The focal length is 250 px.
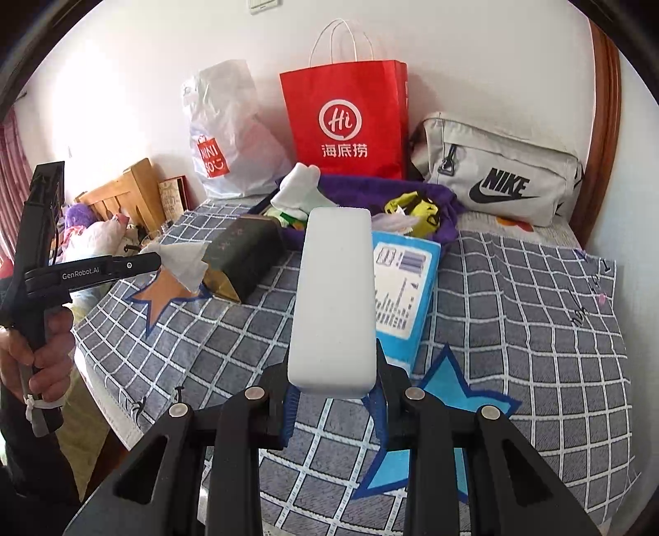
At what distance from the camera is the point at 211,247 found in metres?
0.321

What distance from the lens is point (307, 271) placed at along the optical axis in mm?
103

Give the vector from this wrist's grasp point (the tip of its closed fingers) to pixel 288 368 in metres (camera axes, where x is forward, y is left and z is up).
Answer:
(-0.043, 0.018, 0.005)

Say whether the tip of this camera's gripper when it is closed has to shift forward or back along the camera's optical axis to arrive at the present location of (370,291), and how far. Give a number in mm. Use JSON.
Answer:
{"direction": "back", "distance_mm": 31}

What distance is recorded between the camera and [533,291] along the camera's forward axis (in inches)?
10.98

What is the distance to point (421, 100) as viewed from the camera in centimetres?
42.4

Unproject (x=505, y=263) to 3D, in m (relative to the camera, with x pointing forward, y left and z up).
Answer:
(0.323, -0.260, 0.026)

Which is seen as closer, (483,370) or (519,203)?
(483,370)

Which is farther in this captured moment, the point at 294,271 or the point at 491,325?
the point at 294,271

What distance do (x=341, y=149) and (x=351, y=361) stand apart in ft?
1.552

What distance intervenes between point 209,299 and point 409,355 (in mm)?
283

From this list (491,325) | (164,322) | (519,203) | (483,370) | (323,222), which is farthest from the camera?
(519,203)

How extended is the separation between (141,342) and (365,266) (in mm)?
365

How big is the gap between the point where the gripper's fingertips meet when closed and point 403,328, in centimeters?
9.7

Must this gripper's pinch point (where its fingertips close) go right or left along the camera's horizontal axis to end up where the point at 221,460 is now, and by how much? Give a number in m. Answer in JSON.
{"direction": "left", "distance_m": 0.029}

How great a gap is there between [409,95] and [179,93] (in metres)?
0.703

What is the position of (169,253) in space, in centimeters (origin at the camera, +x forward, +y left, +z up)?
(21.2, 16.4, 2.7)

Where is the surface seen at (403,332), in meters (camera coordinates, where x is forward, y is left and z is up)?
(0.205, -0.057, -0.043)

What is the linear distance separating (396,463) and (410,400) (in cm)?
15.2

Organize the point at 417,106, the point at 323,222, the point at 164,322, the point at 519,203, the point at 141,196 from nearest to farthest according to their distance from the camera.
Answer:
1. the point at 323,222
2. the point at 164,322
3. the point at 519,203
4. the point at 417,106
5. the point at 141,196

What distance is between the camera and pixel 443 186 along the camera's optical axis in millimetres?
420

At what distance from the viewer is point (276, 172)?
520 mm

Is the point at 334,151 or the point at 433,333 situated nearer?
the point at 433,333

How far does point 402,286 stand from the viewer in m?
0.239

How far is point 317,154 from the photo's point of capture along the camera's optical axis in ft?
1.596

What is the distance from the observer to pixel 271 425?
6.7 centimetres

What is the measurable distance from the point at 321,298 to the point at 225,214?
50.2 centimetres
